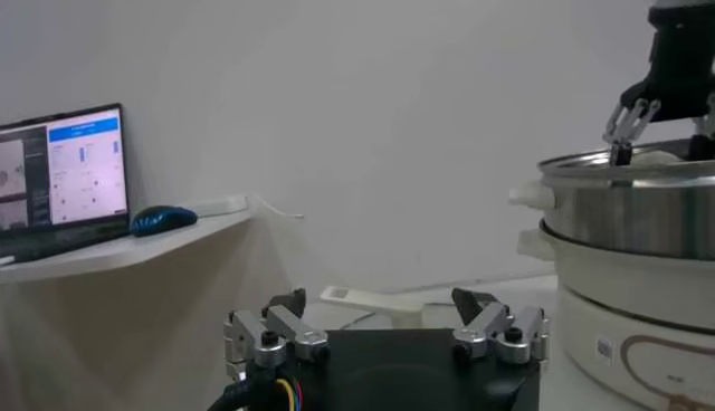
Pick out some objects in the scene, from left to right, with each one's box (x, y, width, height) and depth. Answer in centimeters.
1. black laptop: [0, 104, 130, 160]; 70.8 cm
2. blue computer mouse: [131, 206, 67, 31]; 49.3 cm
3. white power adapter: [181, 194, 67, 24]; 64.7 cm
4. white plastic handle: [321, 286, 104, 43]; 47.8 cm
5. white plastic handle: [508, 181, 48, 30]; 38.4 cm
6. white electric steamer pot: [509, 151, 206, 260]; 29.7 cm
7. white plastic handle: [517, 229, 38, 32]; 40.8 cm

